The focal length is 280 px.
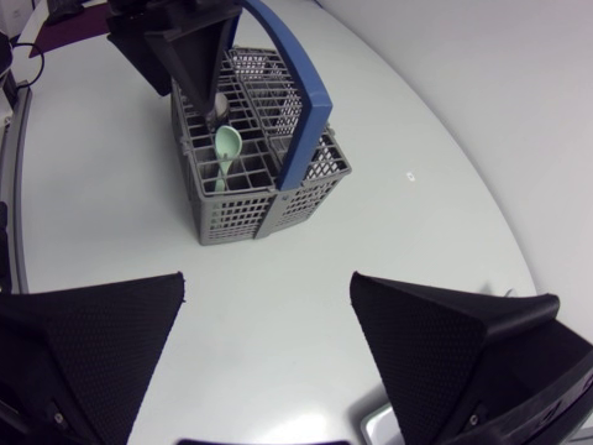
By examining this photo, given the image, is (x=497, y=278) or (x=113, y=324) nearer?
(x=113, y=324)

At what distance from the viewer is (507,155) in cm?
52.1

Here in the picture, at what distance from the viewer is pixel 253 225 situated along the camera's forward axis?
0.975 ft

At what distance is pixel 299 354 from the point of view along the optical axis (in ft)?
0.968

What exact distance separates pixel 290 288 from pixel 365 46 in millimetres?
746

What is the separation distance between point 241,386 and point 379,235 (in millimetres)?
277

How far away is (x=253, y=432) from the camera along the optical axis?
0.787 ft

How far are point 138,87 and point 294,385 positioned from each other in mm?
502

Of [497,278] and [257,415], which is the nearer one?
[257,415]

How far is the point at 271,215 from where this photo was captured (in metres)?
0.276

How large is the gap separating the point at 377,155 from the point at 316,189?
0.834 feet

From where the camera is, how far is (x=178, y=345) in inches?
10.12

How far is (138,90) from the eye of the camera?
1.248 feet

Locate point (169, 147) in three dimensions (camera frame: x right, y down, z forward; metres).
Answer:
(-0.175, -0.104, 0.353)

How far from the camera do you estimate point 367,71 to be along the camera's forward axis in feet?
2.050

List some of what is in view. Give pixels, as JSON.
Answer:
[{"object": "basket", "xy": [256, 186]}]

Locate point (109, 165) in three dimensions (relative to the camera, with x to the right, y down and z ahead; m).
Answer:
(-0.251, -0.076, 0.312)

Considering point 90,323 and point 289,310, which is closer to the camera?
point 90,323
